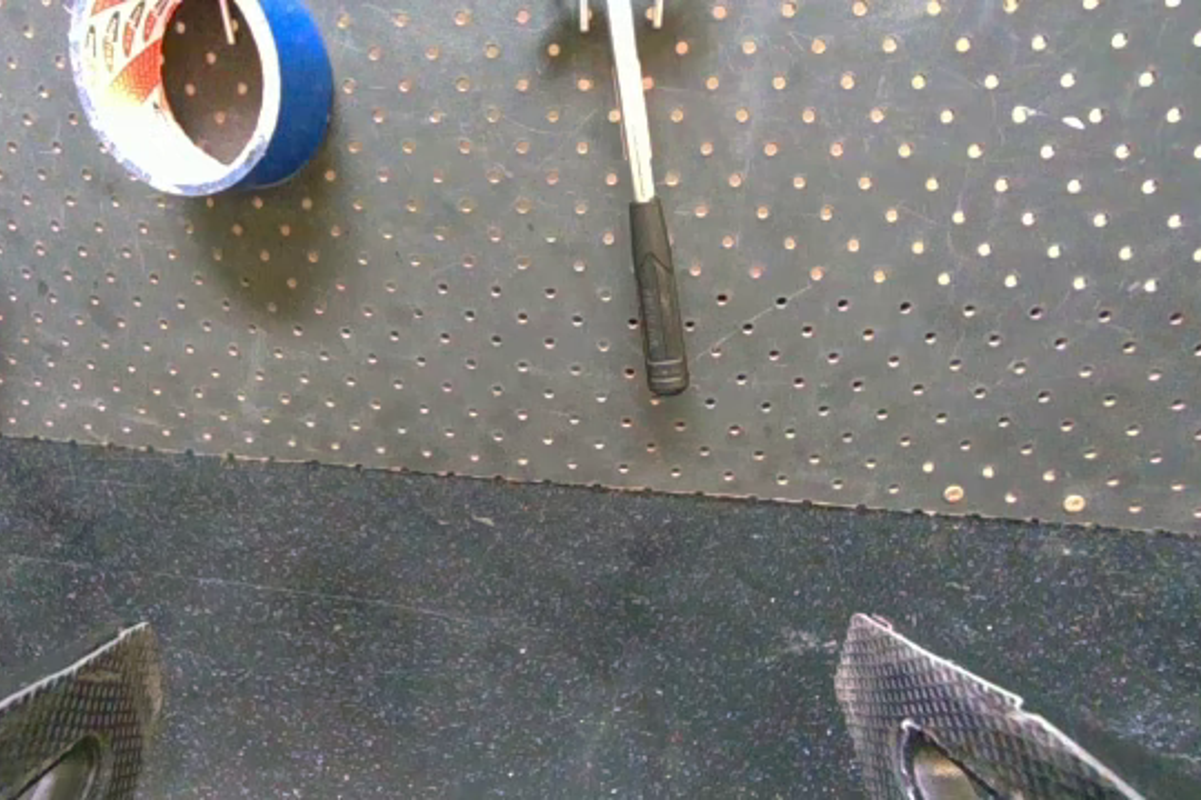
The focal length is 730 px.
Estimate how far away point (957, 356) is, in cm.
31.2
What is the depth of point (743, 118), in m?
0.288
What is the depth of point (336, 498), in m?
0.378
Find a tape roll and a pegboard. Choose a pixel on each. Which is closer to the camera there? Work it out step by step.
Tape roll: at (156, 63), depth: about 31.5 cm
Pegboard: at (937, 187), depth: about 28.5 cm
Depths: 28.5 < 31.5
Closer: pegboard
